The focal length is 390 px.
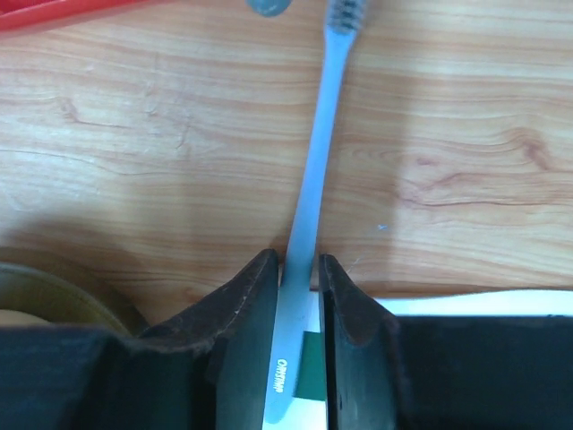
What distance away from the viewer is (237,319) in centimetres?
8.6

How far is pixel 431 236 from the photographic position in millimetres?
141

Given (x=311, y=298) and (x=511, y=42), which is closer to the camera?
(x=511, y=42)

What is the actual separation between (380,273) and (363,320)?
7.3 cm

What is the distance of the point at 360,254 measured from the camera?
0.15 metres

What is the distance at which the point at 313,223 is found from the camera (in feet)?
0.47

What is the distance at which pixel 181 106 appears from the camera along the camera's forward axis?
134mm

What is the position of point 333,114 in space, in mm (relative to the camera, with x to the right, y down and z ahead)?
(16, -34, 128)

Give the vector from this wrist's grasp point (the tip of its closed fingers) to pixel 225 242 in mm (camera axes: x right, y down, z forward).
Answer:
(-28, -6, 3)

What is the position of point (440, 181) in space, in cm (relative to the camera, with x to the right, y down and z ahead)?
(5.5, -1.2, 13.3)

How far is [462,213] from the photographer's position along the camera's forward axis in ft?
0.45

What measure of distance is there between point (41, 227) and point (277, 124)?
10.5 cm

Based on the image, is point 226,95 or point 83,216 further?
point 83,216

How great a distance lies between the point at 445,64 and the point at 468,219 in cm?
5.5

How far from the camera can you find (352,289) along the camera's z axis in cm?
10.0

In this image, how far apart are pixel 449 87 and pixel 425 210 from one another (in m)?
0.04

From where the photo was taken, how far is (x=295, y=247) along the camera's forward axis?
14.8cm

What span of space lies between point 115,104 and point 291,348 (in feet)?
0.38

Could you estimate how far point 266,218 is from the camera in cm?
14.6

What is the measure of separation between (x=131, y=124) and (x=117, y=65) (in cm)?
1.9

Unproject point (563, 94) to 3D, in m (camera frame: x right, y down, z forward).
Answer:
(0.089, -0.039, 0.116)

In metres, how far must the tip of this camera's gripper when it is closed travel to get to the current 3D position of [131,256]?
0.07

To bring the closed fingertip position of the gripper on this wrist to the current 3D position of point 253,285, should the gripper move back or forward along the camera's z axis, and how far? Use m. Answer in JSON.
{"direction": "back", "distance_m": 0.042}

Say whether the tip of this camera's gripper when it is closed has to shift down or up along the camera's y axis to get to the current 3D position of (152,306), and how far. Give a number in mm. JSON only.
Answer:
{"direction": "down", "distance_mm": 22}
